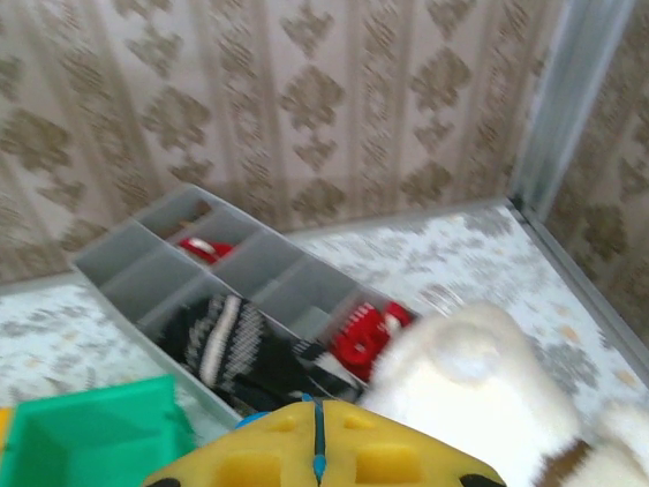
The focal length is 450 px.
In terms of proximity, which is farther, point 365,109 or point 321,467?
point 365,109

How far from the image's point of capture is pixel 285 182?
21.20 inches

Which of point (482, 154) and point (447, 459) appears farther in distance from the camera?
point (482, 154)

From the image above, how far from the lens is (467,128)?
54.2 cm

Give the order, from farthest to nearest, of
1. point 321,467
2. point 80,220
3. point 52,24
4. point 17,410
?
point 80,220 > point 52,24 > point 17,410 > point 321,467

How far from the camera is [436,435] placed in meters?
0.271

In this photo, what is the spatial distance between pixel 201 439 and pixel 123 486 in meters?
0.069

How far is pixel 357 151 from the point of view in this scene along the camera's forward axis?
53.1 centimetres

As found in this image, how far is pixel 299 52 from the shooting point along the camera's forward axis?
0.441m

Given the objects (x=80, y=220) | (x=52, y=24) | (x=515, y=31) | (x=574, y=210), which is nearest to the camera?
(x=52, y=24)

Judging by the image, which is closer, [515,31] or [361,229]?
[515,31]

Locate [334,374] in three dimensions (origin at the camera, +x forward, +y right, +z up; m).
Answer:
(0.328, 0.007, -0.096)

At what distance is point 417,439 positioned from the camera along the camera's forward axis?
73mm

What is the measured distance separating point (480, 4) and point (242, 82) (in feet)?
0.805

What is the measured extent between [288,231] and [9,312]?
1.101ft

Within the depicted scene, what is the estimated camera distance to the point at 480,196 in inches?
24.43

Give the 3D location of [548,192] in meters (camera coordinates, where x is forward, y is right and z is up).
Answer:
(0.589, 0.290, 0.066)

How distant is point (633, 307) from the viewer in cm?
49.0

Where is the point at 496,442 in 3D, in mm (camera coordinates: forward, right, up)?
(265, 102, -118)

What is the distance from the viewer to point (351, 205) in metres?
0.583

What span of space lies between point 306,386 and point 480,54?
384 mm

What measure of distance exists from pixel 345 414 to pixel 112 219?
1.669 feet

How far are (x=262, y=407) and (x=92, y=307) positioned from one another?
11.00 inches
